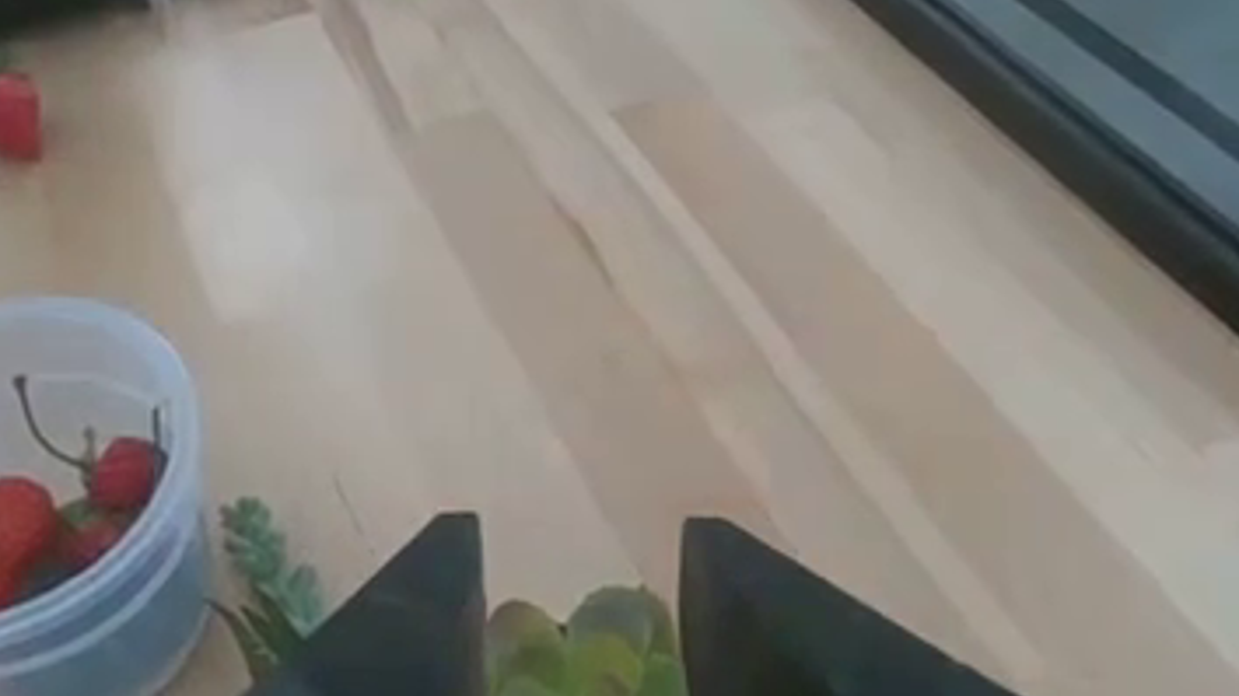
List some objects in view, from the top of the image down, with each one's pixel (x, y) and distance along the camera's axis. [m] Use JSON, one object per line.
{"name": "red strawberry", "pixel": [124, 477], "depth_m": 0.310}
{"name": "green succulent plant", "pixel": [246, 526], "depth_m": 0.357}
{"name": "red strawberry", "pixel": [85, 543], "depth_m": 0.317}

